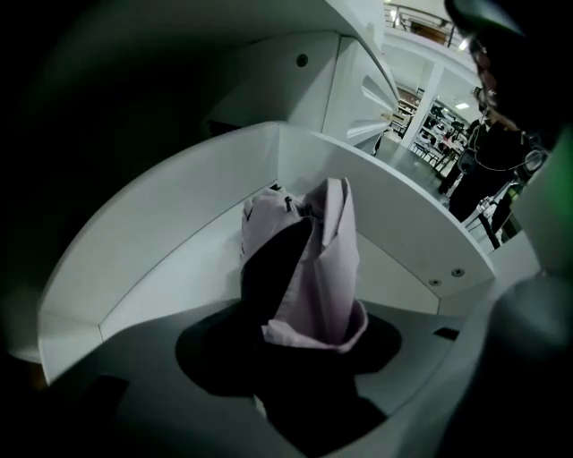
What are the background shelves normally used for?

Storing or displaying items

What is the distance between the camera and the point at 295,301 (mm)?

75 mm

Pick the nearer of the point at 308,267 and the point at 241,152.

the point at 308,267

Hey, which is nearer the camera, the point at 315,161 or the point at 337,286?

the point at 337,286

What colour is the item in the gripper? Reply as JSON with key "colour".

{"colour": "pale pink"}

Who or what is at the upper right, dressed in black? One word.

Person

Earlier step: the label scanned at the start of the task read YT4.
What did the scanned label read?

The scanned label read YT4.

